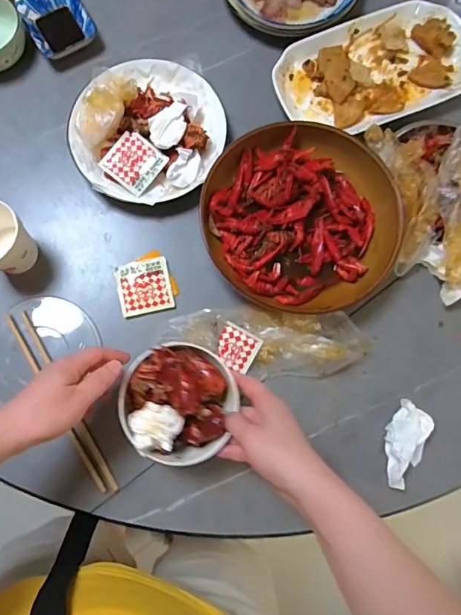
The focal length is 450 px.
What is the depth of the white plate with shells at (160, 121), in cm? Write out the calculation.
Edges: (67, 131), (227, 131)
Actual size ≈ 20.4 cm
Size in pixels = 227 − 67 = 160 px
Depth = focal length × actual size / size in pixels = 450 × 20.4 / 160 = 57.4 cm
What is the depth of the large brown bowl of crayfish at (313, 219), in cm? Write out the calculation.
Edges: (200, 216), (404, 216)
Actual size ≈ 24.7 cm
Size in pixels = 404 − 200 = 204 px
Depth = focal length × actual size / size in pixels = 450 × 24.7 / 204 = 54.5 cm
